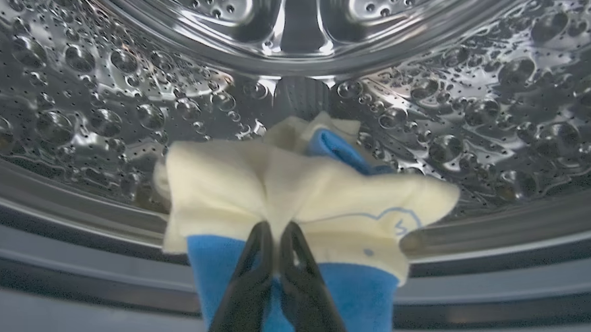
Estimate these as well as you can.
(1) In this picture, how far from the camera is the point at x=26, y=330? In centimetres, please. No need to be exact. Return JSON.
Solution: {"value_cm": 12}
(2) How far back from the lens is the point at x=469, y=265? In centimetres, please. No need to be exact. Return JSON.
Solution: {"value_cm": 15}
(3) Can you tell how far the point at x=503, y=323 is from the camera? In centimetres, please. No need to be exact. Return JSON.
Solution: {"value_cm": 13}
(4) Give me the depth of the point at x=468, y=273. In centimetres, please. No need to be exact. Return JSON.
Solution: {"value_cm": 14}
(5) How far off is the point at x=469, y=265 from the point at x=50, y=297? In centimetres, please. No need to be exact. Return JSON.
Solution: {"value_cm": 18}
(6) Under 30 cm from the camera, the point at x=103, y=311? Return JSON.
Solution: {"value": true}
